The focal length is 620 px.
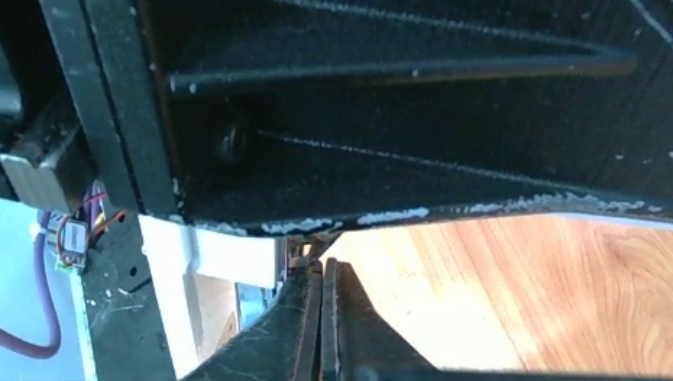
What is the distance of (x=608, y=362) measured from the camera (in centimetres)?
24.1

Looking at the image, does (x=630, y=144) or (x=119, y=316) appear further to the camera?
(x=119, y=316)

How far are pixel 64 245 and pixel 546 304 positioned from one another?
316 mm

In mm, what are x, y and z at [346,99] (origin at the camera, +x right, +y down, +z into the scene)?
(1, -11, 75)

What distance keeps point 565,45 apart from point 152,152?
1.78 inches

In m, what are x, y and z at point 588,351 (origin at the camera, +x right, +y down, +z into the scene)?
(0.100, 0.064, 0.247)

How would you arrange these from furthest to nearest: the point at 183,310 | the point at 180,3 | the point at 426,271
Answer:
the point at 426,271 > the point at 183,310 > the point at 180,3

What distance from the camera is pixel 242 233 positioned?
0.077m

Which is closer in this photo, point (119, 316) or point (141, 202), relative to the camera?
point (141, 202)

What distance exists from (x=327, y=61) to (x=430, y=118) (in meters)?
0.018

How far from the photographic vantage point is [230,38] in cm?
6.5

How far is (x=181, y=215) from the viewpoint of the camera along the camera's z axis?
0.074 metres

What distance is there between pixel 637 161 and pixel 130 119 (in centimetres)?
6.0

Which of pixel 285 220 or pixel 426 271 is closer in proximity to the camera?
pixel 285 220

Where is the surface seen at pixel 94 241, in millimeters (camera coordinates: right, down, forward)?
(-160, 34, 407)

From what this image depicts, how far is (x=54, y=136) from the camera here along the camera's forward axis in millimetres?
67

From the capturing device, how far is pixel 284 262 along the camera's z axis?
12.5cm

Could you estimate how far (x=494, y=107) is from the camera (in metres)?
0.073

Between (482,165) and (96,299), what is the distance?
366mm

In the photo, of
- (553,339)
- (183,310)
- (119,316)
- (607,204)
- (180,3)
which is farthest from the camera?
(119,316)

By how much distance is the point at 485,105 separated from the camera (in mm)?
73

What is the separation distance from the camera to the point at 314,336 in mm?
96

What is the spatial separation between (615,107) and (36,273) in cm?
43.5
